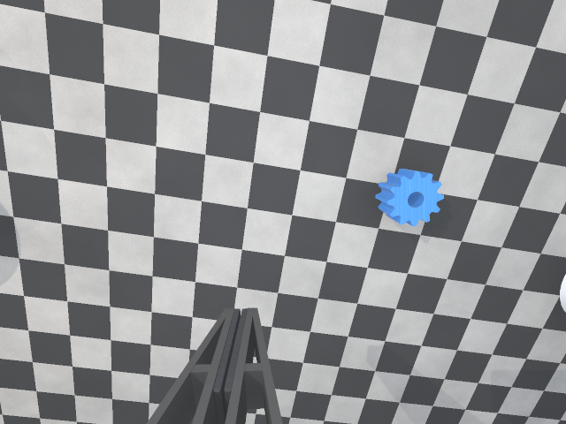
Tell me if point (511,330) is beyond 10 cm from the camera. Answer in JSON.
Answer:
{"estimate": true}
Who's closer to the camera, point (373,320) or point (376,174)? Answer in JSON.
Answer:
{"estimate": "point (376,174)"}
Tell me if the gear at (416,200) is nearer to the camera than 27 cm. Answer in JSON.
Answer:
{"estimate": true}
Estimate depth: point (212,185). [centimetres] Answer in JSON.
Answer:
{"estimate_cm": 18.6}
